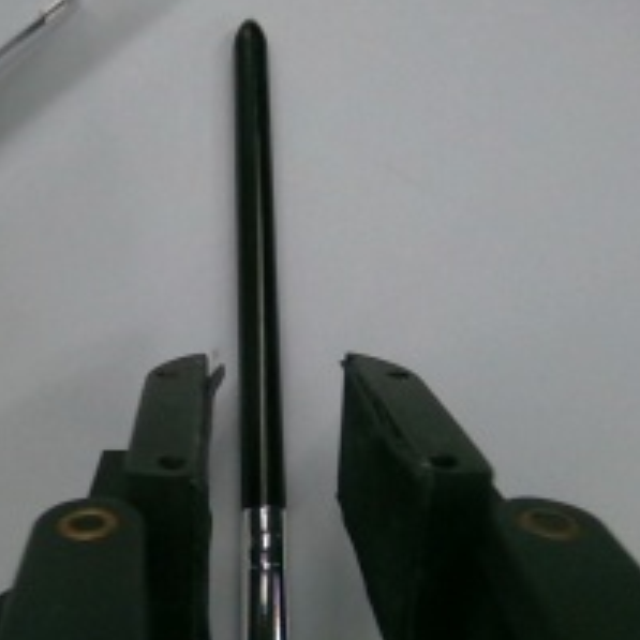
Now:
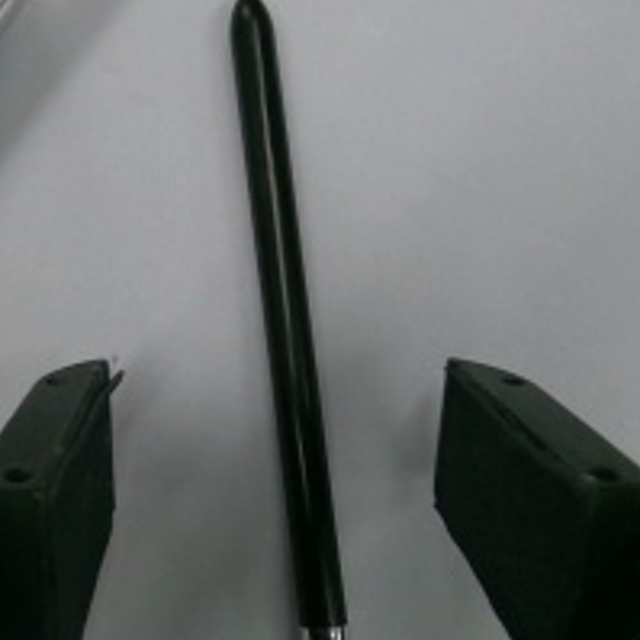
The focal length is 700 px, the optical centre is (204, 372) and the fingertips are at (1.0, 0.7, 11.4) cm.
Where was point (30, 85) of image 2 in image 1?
[68, 66]
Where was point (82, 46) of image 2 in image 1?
[115, 46]
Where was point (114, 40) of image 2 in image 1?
[141, 44]
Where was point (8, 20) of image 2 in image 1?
[59, 20]
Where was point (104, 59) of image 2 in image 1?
[131, 56]
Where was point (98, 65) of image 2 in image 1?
[125, 60]
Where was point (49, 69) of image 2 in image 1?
[86, 58]
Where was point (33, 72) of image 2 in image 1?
[72, 59]
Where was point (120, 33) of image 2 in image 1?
[147, 41]
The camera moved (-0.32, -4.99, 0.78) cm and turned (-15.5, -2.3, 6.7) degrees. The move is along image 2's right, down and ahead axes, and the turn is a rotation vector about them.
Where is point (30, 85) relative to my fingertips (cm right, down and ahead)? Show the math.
In image 1: (68, 66)
Lens distortion: small
With the camera's turn undone = (68, 66) rotated by (15.5, 2.3, -6.7) degrees = (23, -171)
Disparity in y = -171 − 85 = -256 px
Pixels from centre = -171 − 372 = -543 px
Depth = (focal length × move down − pixels from centre × move ahead) / disparity = (700 × (-4.99) − (-543) × 0.78) / (-256) = (-3493 − (-423.54)) / (-256) = -3069.46 / (-256) = 12.0 cm
Right of the camera = (x − centre x) × depth / focal length = (30 − 204) × 12.0 / 700 = -3.0 cm
Down from the camera = (y − centre y) × depth / focal length = (85 − 372) × 12.0 / 700 = -4.9 cm
From the fingertips = (right, down, depth) − fingertips = (-3.0, -4.9, 12.0) − (1.0, 0.7, 11.4) = (-4.0, -5.6, 0.6) cm
Is that point where the fingertips would close? no
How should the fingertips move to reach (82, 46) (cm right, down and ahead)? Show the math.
In image 1: (115, 46)
Lens distortion: small
With the camera's turn undone = (115, 46) rotated by (15.5, 2.3, -6.7) degrees = (73, -207)
Disparity in y = -207 − 46 = -253 px
Pixels from centre = -207 − 372 = -579 px
Depth = (focal length × move down − pixels from centre × move ahead) / disparity = (700 × (-4.99) − (-579) × 0.78) / (-253) = (-3493 − (-451.62)) / (-253) = -3041.38 / (-253) = 12.0 cm
Right of the camera = (x − centre x) × depth / focal length = (82 − 204) × 12.0 / 700 = -2.1 cm
Down from the camera = (y − centre y) × depth / focal length = (46 − 372) × 12.0 / 700 = -5.6 cm
From the fingertips = (right, down, depth) − fingertips = (-2.1, -5.6, 12.0) − (1.0, 0.7, 11.4) = (-3.1, -6.3, 0.6) cm
Is that point where the fingertips would close? no
